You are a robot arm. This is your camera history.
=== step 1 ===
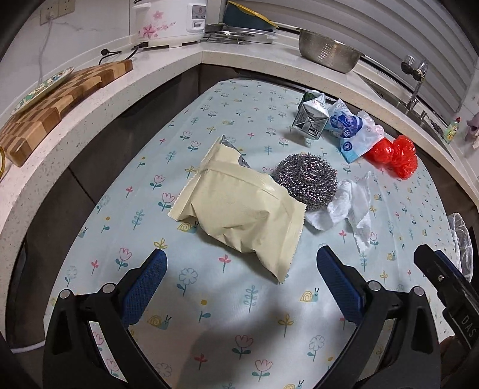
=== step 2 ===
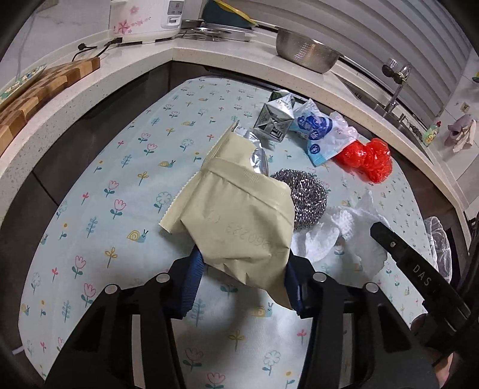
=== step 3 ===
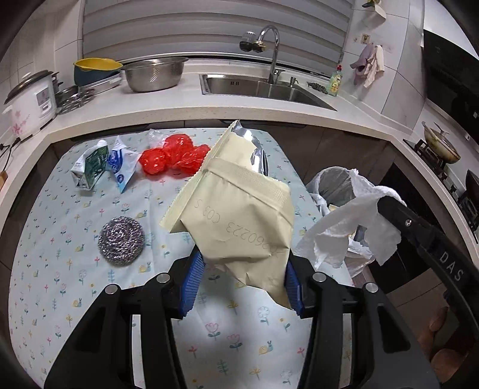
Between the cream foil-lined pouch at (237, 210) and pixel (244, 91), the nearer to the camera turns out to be the cream foil-lined pouch at (237, 210).
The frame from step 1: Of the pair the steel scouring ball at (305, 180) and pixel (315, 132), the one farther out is pixel (315, 132).
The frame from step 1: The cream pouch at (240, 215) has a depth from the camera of 14 centimetres.
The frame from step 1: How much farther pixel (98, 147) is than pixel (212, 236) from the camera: 6 centimetres.
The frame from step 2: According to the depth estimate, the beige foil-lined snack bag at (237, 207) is 10 centimetres from the camera.
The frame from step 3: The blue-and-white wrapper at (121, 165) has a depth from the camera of 30 centimetres.
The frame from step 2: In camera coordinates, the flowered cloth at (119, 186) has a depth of 18 centimetres.
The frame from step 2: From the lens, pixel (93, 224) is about 15 centimetres away.
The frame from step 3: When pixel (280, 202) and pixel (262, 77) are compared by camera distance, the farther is pixel (262, 77).
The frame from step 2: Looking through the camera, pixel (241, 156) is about 12 centimetres away.
